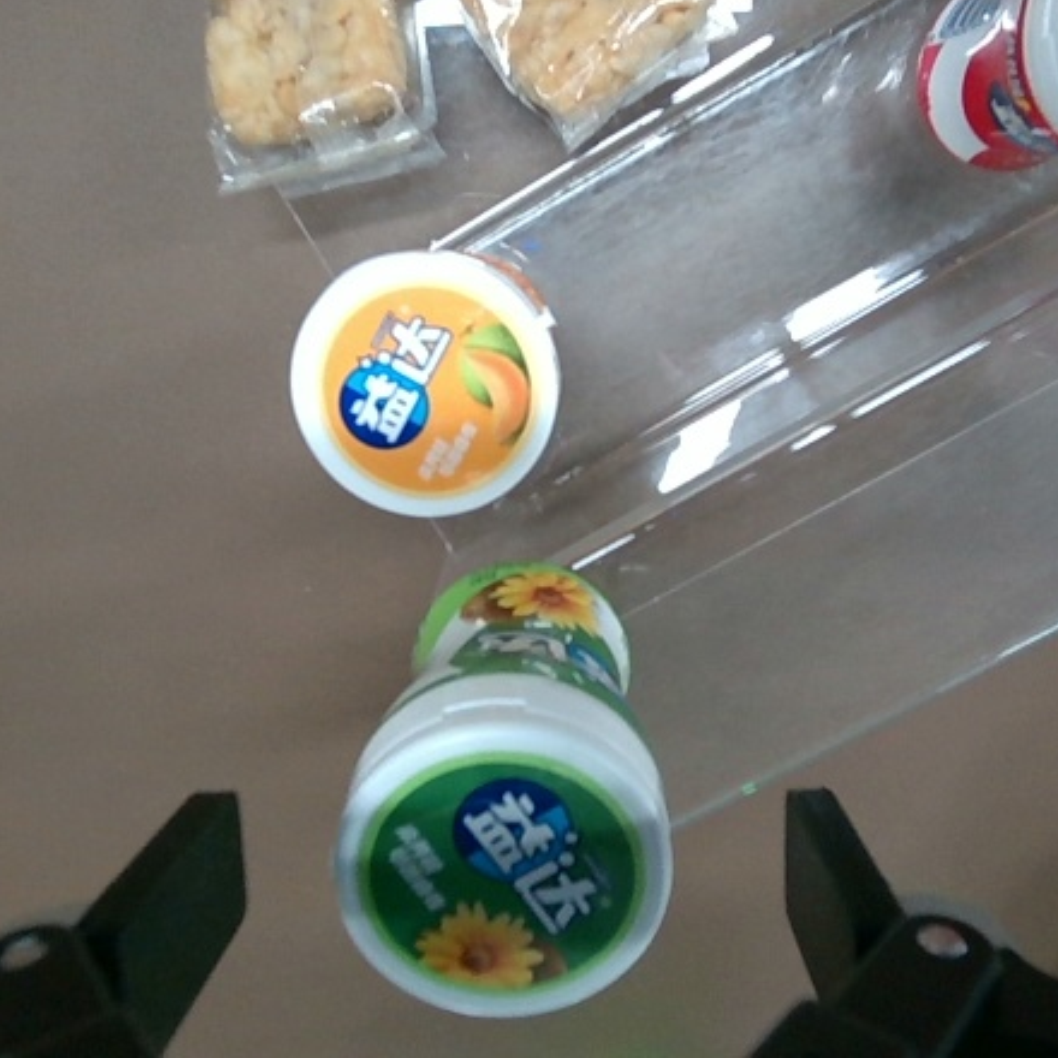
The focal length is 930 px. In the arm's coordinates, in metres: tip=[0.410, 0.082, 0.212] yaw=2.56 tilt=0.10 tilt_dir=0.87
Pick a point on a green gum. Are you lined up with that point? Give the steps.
Green gum: pixel (506, 862)
Where the gripper would land: (522, 800)
Error right in the picture: about -0.001 m
Error up in the picture: about -0.003 m
Picture right, in the arm's axes = (cos(yaw), sin(yaw)) = (cos(2.56), sin(2.56)) = (-0.836, 0.549)
Picture up, in the arm's axes = (-sin(yaw), cos(yaw)) = (-0.549, -0.836)
Move = error right * picture right + error up * picture up = -0.001 * (-0.836, 0.549) + (-0.003) * (-0.549, -0.836) = (0.002, 0.002) m
Target = tip + move = (0.410, 0.082) + (0.002, 0.002) = (0.412, 0.084) m
Distance to move = sqrt(0.002^2 + 0.002^2) = 0.003 m
Lined up (within 0.02 m)? 0.003 < 0.02, so yes
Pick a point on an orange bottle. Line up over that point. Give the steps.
Orange bottle: pixel (429, 381)
Where the gripper would land: (522, 800)
Error right in the picture: about -0.020 m
Error up in the picture: about 0.065 m
Picture right, in the arm's axes = (cos(yaw), sin(yaw)) = (cos(2.56), sin(2.56)) = (-0.836, 0.549)
Picture up, in the arm's axes = (-sin(yaw), cos(yaw)) = (-0.549, -0.836)
Move = error right * picture right + error up * picture up = -0.020 * (-0.836, 0.549) + 0.065 * (-0.549, -0.836) = (-0.019, -0.065) m
Target = tip + move = (0.410, 0.082) + (-0.019, -0.065) = (0.391, 0.017) m
Distance to move = sqrt((-0.019)^2 + (-0.065)^2) = 0.068 m
Already lined up (within 0.02 m)? 0.068 >= 0.02, so no
